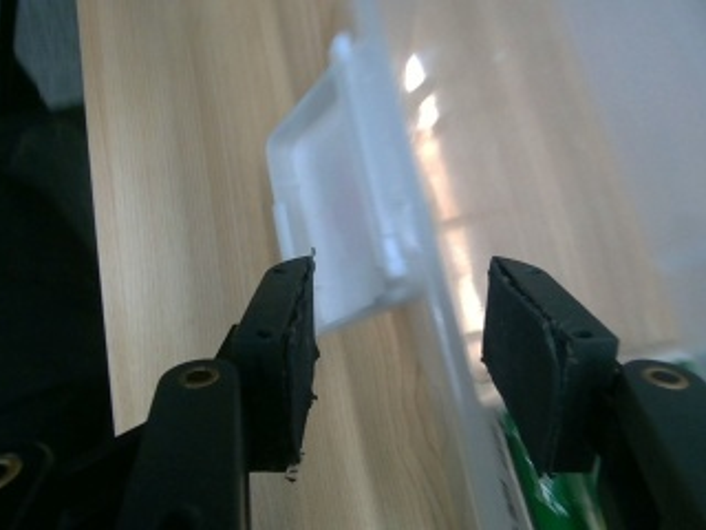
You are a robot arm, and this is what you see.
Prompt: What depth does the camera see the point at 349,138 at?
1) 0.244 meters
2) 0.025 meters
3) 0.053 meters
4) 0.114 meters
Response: 4

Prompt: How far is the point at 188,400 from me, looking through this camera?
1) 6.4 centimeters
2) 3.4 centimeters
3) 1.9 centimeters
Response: 1

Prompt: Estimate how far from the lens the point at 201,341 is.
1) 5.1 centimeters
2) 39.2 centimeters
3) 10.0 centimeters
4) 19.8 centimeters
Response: 4

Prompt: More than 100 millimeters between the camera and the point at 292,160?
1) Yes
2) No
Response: 1

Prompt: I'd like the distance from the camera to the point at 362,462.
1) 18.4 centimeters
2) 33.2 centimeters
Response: 1

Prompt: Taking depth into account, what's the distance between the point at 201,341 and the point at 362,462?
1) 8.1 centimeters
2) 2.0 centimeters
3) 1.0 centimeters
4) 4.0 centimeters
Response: 1

